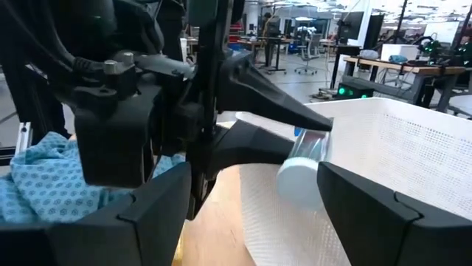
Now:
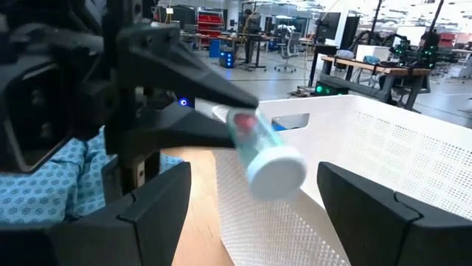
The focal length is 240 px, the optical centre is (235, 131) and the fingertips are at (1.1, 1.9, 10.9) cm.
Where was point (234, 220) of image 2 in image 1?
[258, 225]
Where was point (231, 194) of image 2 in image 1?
[255, 200]
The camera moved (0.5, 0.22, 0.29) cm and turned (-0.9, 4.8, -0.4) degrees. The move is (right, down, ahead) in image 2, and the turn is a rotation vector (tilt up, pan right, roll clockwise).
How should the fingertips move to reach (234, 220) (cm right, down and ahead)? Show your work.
Same point in image 1: (258, 225)
Lens distortion: small
Corrected for the turn = (258, 225) rotated by (0.9, -4.8, 0.4) degrees = (237, 220)
Shift in x = 237 - 234 = 3 px, too small to triangulate
Depth by eye: about 31.4 cm
Right of the camera = (x - centre x) * depth / focal length = (234 - 235) * 31.4 / 240 = -0.1 cm
Down from the camera = (y - centre y) * depth / focal length = (220 - 131) * 31.4 / 240 = 11.6 cm
Offset = (right, down, depth) - fingertips = (-0.1, 11.6, 31.4) - (1.1, 1.9, 10.9) = (-1.2, 9.7, 20.5) cm
Is that point where the fingertips would close? no
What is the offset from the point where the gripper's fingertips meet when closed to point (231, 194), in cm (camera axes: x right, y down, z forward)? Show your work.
Same point in image 1: (255, 200)
Lens distortion: small
Corrected for the turn = (255, 200) rotated by (0.9, -4.8, 0.4) degrees = (234, 196)
Shift in x = 234 - 231 = 3 px, too small to triangulate
Depth by eye: about 30.2 cm
Right of the camera = (x - centre x) * depth / focal length = (231 - 235) * 30.2 / 240 = -0.5 cm
Down from the camera = (y - centre y) * depth / focal length = (194 - 131) * 30.2 / 240 = 7.9 cm
Offset = (right, down, depth) - fingertips = (-0.5, 7.9, 30.2) - (1.1, 1.9, 10.9) = (-1.6, 6.0, 19.3) cm
Is that point where the fingertips would close? no
